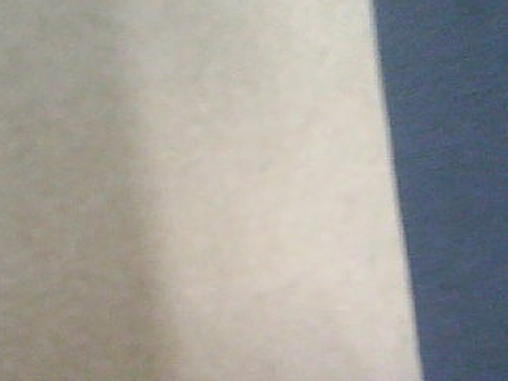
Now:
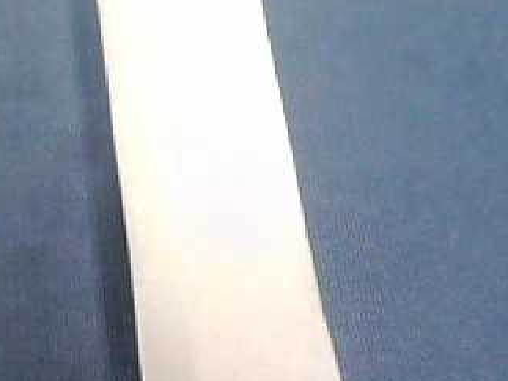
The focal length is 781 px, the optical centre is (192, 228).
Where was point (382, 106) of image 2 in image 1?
hidden
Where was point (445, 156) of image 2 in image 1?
[442, 125]
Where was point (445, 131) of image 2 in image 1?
[445, 87]
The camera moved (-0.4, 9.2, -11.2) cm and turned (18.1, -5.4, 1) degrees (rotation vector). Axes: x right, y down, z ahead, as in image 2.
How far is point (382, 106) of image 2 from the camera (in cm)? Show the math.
Same point in image 1: hidden, so can't triangulate
Depth by eye ≈ 42.2 cm
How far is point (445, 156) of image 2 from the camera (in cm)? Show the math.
Same point in image 1: (442, 125)
Lens distortion: small
With the camera's turn undone = (442, 125) rotated by (-18.1, 5.4, -1) degrees = (529, 370)
Disparity in y = 370 - 156 = 214 px
Pixels from centre = 370 - 228 = 142 px
Depth = (focal length × move down - pixels from centre × move ahead) / disparity = (781 × 9.2 - 142 × (-11.2)) / 214 = (7185.2 - (-1590.4)) / 214 = 8775.6 / 214 = 41.0 cm
